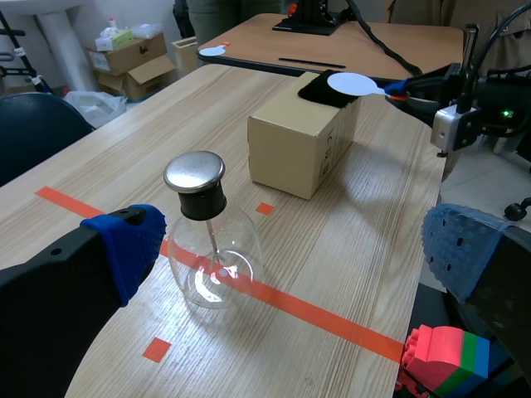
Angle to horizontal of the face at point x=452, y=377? 86 degrees
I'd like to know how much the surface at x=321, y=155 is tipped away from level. 90 degrees
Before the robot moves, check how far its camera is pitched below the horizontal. 43 degrees
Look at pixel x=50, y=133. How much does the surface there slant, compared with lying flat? 56 degrees
